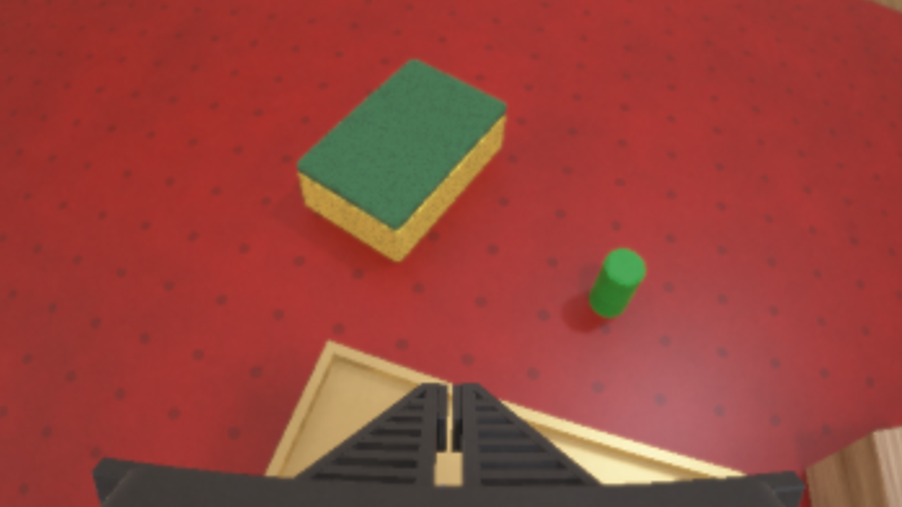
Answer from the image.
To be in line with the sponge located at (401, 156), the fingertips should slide 2.4 centimeters to the left.
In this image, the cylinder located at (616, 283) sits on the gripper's right.
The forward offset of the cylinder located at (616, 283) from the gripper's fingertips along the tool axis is 12.4 centimeters.
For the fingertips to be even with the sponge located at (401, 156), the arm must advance 16.6 centimeters.
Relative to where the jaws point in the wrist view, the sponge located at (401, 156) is 4.4 centimeters up.
